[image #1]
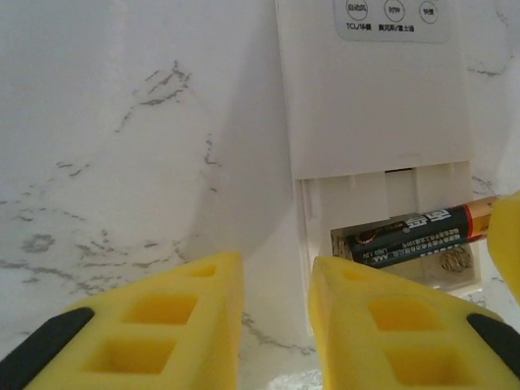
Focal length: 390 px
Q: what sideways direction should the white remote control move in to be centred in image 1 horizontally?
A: left
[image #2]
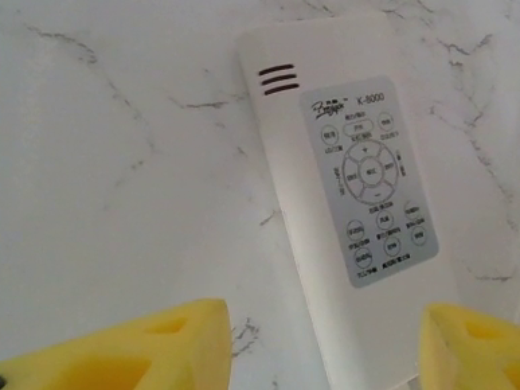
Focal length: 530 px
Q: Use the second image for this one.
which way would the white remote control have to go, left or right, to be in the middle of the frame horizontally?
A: left
